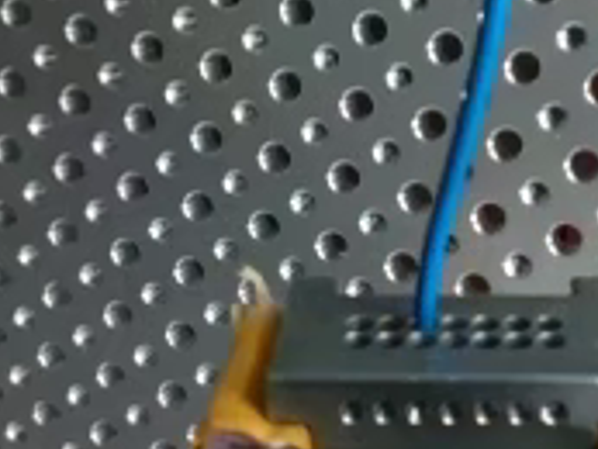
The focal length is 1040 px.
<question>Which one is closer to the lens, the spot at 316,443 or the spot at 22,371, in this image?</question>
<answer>The spot at 316,443.</answer>
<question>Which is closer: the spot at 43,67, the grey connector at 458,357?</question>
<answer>The grey connector at 458,357.</answer>
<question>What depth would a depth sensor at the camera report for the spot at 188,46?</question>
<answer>281 millimetres.</answer>
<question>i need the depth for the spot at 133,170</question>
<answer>299 millimetres.</answer>
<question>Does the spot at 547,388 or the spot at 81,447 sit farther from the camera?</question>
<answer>The spot at 81,447.</answer>
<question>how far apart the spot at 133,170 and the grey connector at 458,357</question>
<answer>199 millimetres.</answer>
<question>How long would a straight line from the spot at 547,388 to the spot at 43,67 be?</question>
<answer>223 millimetres.</answer>
